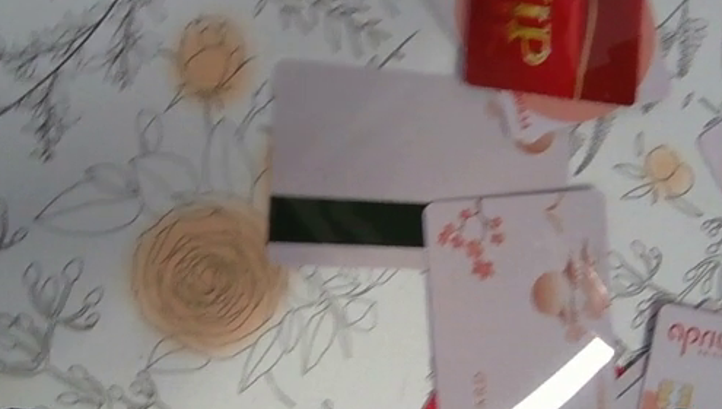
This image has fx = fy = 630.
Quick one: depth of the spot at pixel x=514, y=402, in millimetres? 180 mm
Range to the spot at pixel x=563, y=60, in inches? 7.2 in
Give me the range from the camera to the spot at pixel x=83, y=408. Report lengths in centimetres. 15.5 cm
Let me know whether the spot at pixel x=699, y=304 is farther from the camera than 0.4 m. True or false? false
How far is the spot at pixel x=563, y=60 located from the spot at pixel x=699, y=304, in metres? 0.086 m
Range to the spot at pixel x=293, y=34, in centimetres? 16.7 cm
